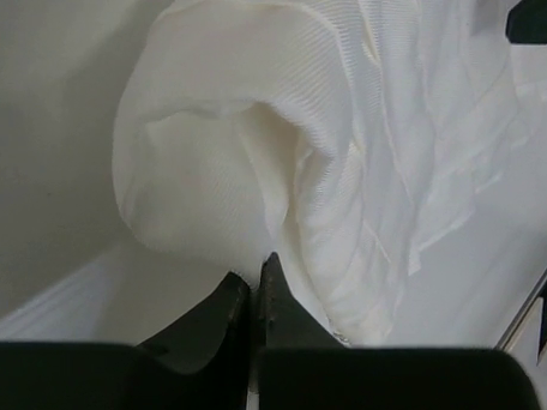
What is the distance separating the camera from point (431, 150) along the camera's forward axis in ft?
0.857

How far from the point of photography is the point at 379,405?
0.102ft

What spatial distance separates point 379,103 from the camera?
212 millimetres

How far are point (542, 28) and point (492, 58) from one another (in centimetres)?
7.1

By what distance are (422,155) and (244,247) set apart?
16.0 centimetres

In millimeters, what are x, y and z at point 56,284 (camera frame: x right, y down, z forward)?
(-66, 24, 144)

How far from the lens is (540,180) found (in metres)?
0.420

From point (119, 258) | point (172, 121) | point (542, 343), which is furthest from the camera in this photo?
point (542, 343)

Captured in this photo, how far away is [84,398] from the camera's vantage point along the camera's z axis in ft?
0.104

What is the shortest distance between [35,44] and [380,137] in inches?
5.79

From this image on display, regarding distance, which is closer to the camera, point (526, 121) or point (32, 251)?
point (32, 251)

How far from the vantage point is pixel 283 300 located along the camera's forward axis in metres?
0.103

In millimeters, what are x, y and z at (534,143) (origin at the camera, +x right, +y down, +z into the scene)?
(217, -51, 388)

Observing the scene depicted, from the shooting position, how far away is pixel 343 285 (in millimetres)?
212

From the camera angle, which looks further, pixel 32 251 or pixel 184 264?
pixel 184 264

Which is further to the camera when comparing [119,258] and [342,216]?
[342,216]

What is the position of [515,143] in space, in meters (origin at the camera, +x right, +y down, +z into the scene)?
(0.181, -0.046, 0.350)

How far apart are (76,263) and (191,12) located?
8.4 cm

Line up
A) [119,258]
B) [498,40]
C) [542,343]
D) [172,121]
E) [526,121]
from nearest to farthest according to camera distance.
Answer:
[172,121] → [119,258] → [498,40] → [526,121] → [542,343]

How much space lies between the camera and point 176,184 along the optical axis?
127 millimetres

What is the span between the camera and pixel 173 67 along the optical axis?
0.132 metres

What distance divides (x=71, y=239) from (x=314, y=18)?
100 mm

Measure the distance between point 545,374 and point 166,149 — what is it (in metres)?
0.657
